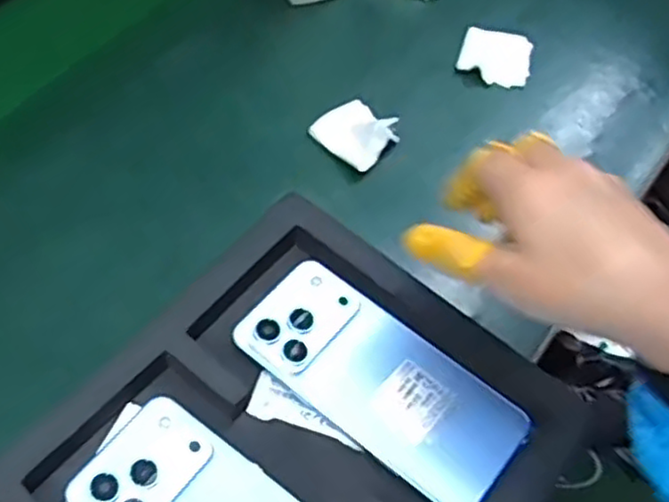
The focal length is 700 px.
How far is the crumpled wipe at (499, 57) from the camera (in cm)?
55.7
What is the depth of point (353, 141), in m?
0.488
